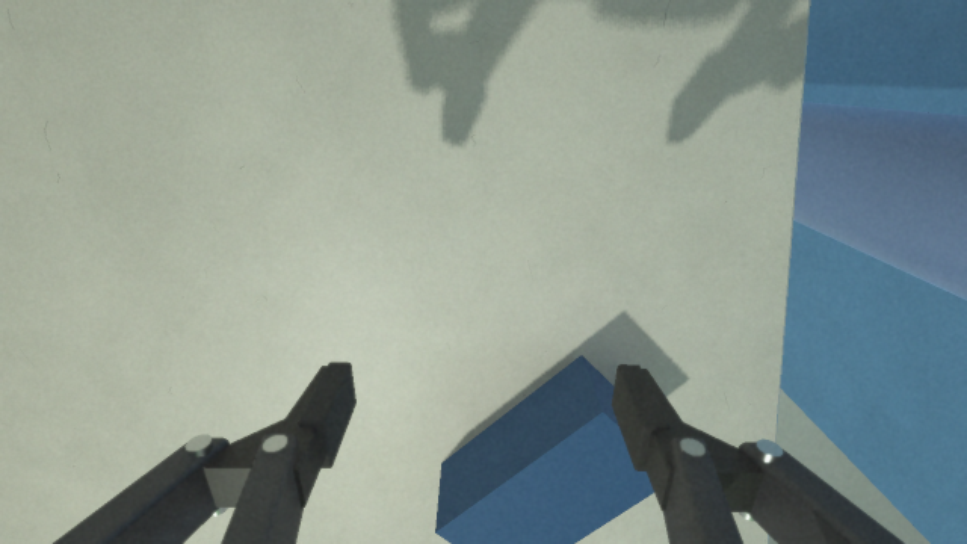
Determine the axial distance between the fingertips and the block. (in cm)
around 4.2 cm
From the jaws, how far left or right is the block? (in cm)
right: 2.4 cm
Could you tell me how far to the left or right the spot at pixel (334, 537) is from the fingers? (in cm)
left: 8.4 cm
